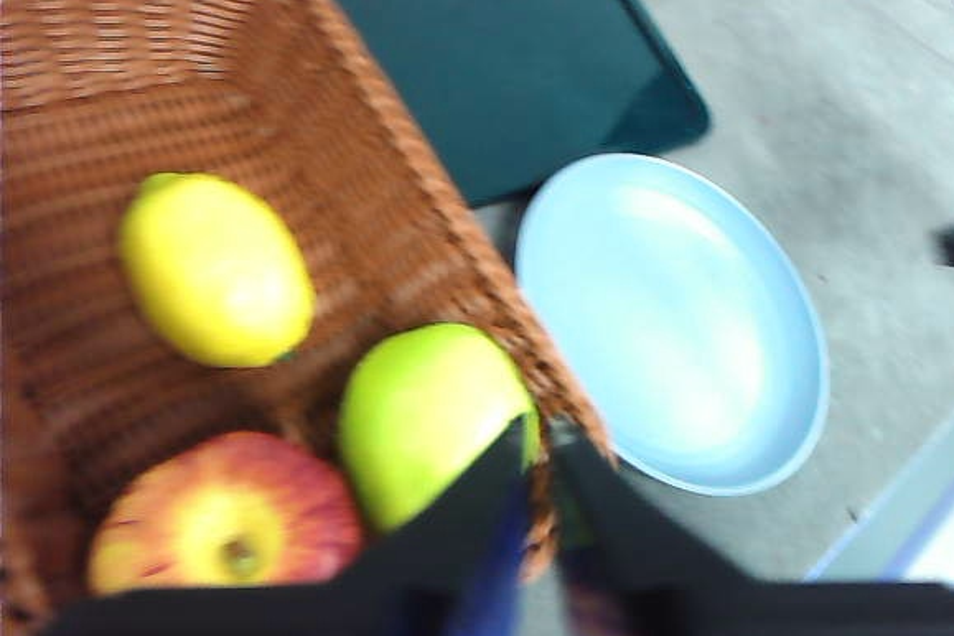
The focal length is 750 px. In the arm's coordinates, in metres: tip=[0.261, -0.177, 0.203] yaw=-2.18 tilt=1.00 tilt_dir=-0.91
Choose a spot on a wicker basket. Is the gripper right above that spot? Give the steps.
Wicker basket: pixel (195, 51)
Where the gripper would land: (321, 615)
Offset right in the picture ≈ -0.099 m
Offset up in the picture ≈ 0.229 m
Picture right, in the arm's axes = (cos(yaw), sin(yaw)) = (cos(-2.18), sin(-2.18)) = (-0.572, -0.820)
Picture up, in the arm's axes = (-sin(yaw), cos(yaw)) = (0.820, -0.572)
Move = offset right * picture right + offset up * picture up = -0.099 * (-0.572, -0.820) + 0.229 * (0.820, -0.572) = (0.244, -0.050) m
Goal = tip + move = (0.261, -0.177) + (0.244, -0.050) = (0.505, -0.227) m
Distance to move = sqrt(0.244^2 + (-0.050)^2) = 0.249 m
Lined up (within 0.02 m)? 0.249 >= 0.02, so no
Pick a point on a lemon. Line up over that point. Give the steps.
Lemon: pixel (215, 262)
Where the gripper would land: (321, 615)
Offset right in the picture ≈ -0.065 m
Offset up in the picture ≈ 0.096 m
Picture right, in the arm's axes = (cos(yaw), sin(yaw)) = (cos(-2.18), sin(-2.18)) = (-0.572, -0.820)
Picture up, in the arm's axes = (-sin(yaw), cos(yaw)) = (0.820, -0.572)
Move = offset right * picture right + offset up * picture up = -0.065 * (-0.572, -0.820) + 0.096 * (0.820, -0.572) = (0.116, -0.002) m
Goal = tip + move = (0.261, -0.177) + (0.116, -0.002) = (0.377, -0.179) m
Distance to move = sqrt(0.116^2 + (-0.002)^2) = 0.116 m
Lined up already (within 0.02 m)? 0.116 >= 0.02, so no
